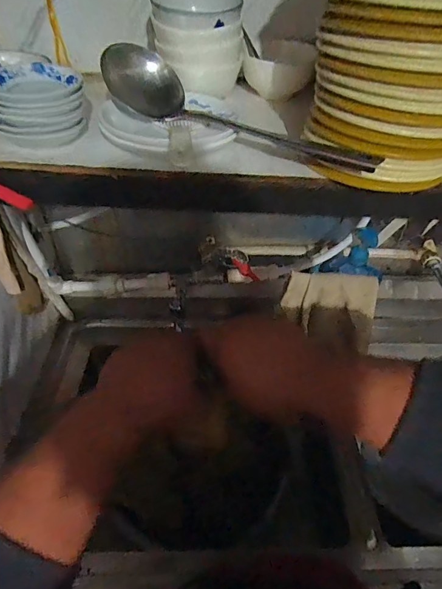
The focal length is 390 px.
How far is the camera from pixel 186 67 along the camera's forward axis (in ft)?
1.63

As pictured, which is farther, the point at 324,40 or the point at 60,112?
the point at 60,112

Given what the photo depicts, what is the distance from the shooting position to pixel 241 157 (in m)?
0.46

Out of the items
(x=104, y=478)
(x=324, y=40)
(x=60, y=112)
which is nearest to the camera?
(x=324, y=40)

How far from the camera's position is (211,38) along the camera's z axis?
48.7 cm

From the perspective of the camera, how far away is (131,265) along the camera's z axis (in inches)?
34.80

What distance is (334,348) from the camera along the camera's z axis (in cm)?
58.3

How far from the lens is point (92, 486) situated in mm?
764

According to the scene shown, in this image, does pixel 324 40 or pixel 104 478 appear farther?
pixel 104 478

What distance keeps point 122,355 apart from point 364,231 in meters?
0.59

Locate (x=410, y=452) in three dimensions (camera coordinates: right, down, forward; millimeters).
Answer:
(145, 121, 289)

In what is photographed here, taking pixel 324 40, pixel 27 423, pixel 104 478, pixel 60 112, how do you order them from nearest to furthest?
pixel 324 40 → pixel 60 112 → pixel 27 423 → pixel 104 478

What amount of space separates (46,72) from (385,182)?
15.25 inches

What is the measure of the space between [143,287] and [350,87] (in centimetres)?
53.3

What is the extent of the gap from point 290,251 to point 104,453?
580mm

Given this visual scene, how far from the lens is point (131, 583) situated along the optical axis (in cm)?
51.6

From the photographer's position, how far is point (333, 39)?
374 millimetres

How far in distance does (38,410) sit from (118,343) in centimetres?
23.1

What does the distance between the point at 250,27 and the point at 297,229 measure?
15.03 inches

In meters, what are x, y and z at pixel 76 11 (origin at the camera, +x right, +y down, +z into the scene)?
(-0.202, -0.396, 0.556)

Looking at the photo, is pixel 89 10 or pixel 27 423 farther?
pixel 27 423

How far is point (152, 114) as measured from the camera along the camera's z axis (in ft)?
1.45

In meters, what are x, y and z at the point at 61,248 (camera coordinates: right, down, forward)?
(-0.347, -0.100, 0.847)
